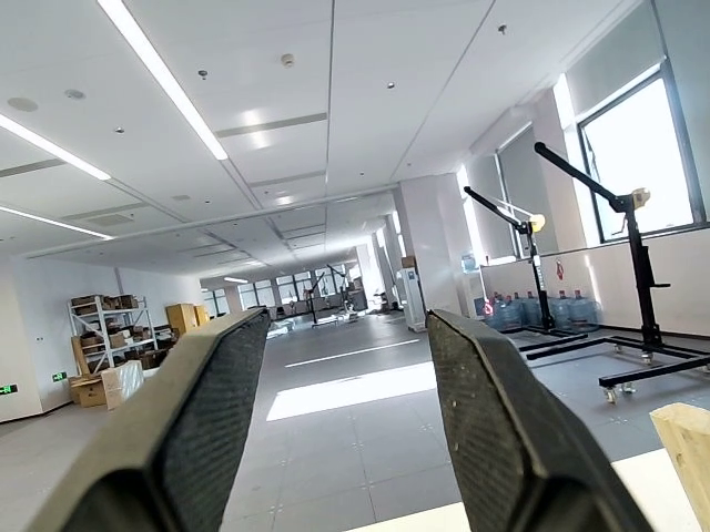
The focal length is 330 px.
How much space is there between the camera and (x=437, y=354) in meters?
0.09

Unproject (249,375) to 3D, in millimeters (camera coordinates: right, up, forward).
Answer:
(-27, -22, 86)

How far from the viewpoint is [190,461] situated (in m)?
0.07

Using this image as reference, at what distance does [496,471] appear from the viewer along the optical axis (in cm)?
6.1

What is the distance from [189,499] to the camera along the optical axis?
0.07 metres

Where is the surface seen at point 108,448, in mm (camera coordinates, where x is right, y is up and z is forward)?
(-43, -27, 59)

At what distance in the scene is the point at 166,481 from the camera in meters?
0.06

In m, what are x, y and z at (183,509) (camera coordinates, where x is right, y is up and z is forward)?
(-0.033, -0.042, 0.065)

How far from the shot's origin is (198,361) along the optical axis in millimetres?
68

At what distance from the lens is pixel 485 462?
64 mm

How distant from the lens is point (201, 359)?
6.8 cm

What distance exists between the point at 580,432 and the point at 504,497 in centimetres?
1.7

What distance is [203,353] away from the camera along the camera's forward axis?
0.07 metres
